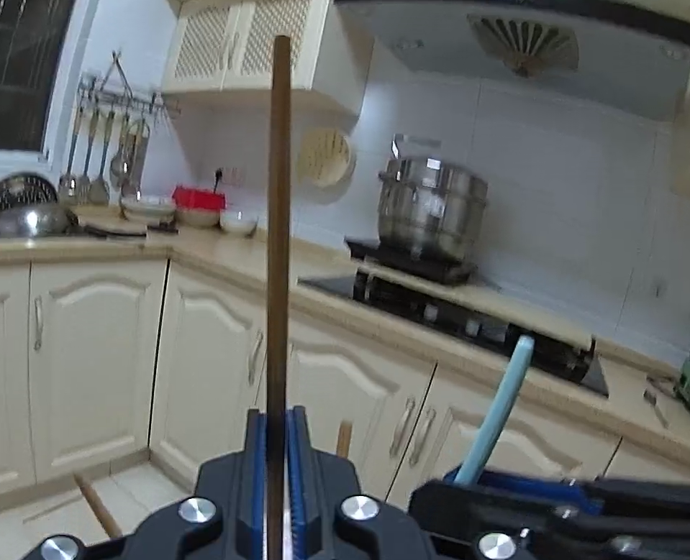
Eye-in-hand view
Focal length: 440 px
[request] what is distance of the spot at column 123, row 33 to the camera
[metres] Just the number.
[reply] 1.380
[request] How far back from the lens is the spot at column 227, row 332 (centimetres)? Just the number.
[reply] 112.2
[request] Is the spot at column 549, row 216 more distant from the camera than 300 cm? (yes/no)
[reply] no
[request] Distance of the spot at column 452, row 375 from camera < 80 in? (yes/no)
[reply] yes
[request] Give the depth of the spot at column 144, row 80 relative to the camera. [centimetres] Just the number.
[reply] 153.3
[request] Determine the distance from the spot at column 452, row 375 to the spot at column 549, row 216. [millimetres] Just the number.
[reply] 712
